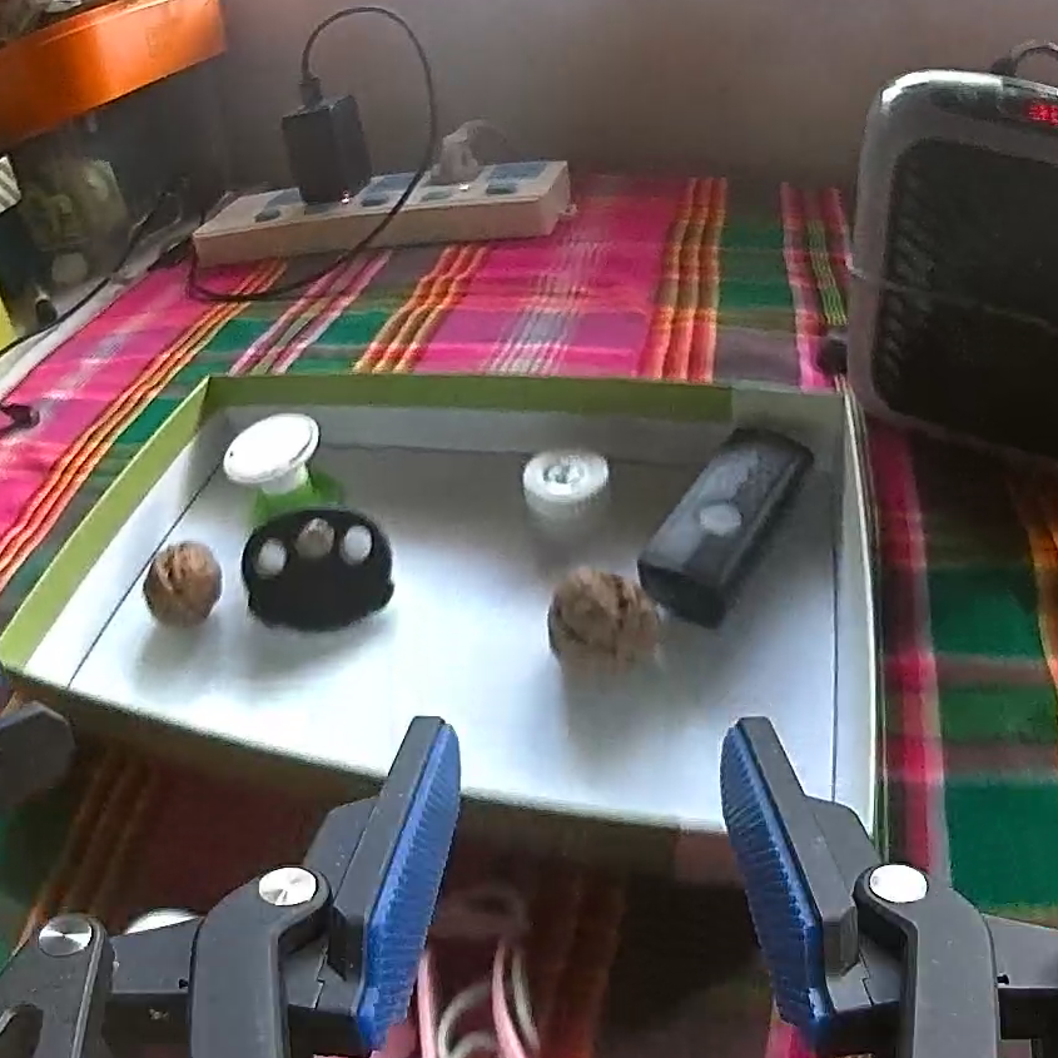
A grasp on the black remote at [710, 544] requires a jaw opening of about 27 mm.
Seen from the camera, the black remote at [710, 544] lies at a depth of 207 mm.
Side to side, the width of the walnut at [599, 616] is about 28 mm.
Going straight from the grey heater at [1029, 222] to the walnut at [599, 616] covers 173 mm.
